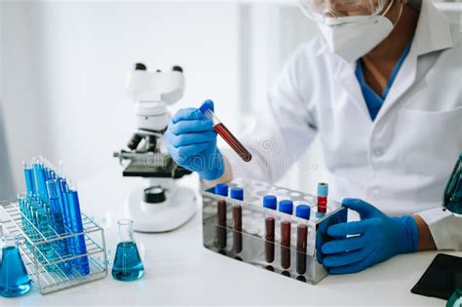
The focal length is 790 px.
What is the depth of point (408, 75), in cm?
155.8
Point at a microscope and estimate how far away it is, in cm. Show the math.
Position in the image: (153, 153)
Opposite edges: (145, 65), (159, 231)
Span in pixels = √((159 − 145)² + (231 − 65)²) = 167 px
Physical span ≈ 31.9 cm
Depth = focal length × physical span ÷ span in pixels = 790 × 31.9 ÷ 167 = 150.9 cm
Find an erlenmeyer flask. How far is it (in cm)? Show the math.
Position in the image: (127, 254)
Opposite edges: (125, 219), (128, 281)
Span in pixels = √((128 − 125)² + (281 − 219)²) = 62 px
Physical span ≈ 10.3 cm
Depth = focal length × physical span ÷ span in pixels = 790 × 10.3 ÷ 62 = 131.2 cm
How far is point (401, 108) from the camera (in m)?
1.575
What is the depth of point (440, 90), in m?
1.547
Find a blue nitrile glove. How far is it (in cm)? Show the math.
Position in the image: (367, 239)
Opposite edges: (323, 253), (416, 223)
Span in pixels = √((416 − 323)² + (253 − 223)²) = 98 px
Physical span ≈ 16.7 cm
Depth = focal length × physical span ÷ span in pixels = 790 × 16.7 ÷ 98 = 134.6 cm
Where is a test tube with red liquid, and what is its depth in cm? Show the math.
Position in the image: (286, 232)
Opposite edges: (285, 268), (286, 200)
Span in pixels = √((286 − 285)² + (268 − 200)²) = 68 px
Physical span ≈ 11.5 cm
Depth = focal length × physical span ÷ span in pixels = 790 × 11.5 ÷ 68 = 133.6 cm
